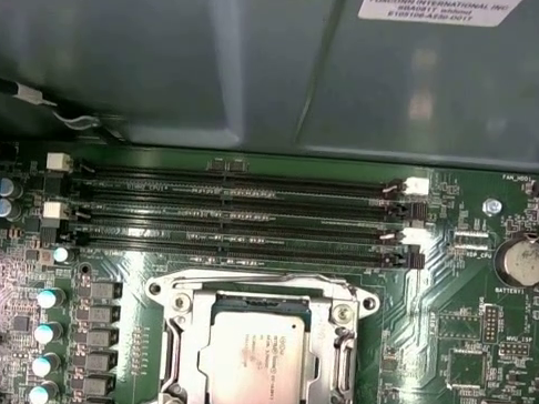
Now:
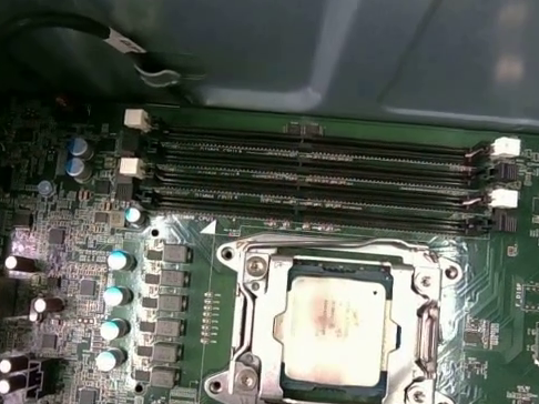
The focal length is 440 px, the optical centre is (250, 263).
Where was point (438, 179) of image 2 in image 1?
[357, 213]
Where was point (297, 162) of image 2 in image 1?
[220, 200]
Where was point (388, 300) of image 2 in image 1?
[307, 332]
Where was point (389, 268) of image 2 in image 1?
[308, 301]
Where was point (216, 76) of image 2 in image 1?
[136, 118]
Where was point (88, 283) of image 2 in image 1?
[21, 319]
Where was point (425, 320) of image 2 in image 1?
[342, 350]
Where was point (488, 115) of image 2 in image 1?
[404, 152]
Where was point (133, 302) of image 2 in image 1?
[66, 336]
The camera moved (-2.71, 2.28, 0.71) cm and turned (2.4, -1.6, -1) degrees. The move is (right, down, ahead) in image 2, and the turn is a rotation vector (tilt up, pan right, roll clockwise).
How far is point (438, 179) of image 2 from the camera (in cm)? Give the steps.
In image 1: (357, 213)
Lens distortion: small
With the camera's turn undone = (357, 213) rotated by (-2.4, 1.6, 1) degrees = (370, 233)
Disparity in x = 370 − 438 = -68 px
Pixels from centre = 370 − 250 = 120 px
Depth = (focal length × move right − pixels from centre × move ahead) / disparity = (440 × (-2.71) − 120 × 0.71) / (-68) = (-1192.4 − 85.2) / (-68) = -1277.6 / (-68) = 18.8 cm
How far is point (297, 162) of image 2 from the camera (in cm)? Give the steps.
In image 1: (220, 200)
Lens distortion: small
With the camera's turn undone = (220, 200) rotated by (-2.4, 1.6, 1) degrees = (233, 218)
Disparity in x = 233 − 297 = -64 px
Pixels from centre = 233 − 250 = -17 px
Depth = (focal length × move right − pixels from centre × move ahead) / disparity = (440 × (-2.71) − (-17) × 0.71) / (-64) = (-1192.4 − (-12.07)) / (-64) = -1180.33 / (-64) = 18.4 cm
